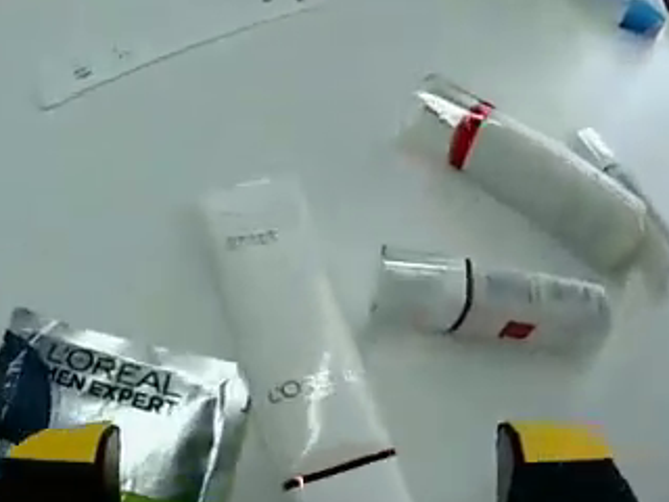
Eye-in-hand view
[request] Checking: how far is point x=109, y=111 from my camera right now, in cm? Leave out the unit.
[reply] 26.6
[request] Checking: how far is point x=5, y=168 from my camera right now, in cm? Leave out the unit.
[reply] 22.6
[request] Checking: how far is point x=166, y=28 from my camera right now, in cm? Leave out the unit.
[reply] 34.0
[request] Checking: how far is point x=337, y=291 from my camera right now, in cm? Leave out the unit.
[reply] 21.0
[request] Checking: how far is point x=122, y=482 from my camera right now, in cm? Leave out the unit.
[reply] 14.2
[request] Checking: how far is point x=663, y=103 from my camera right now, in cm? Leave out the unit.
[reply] 41.3
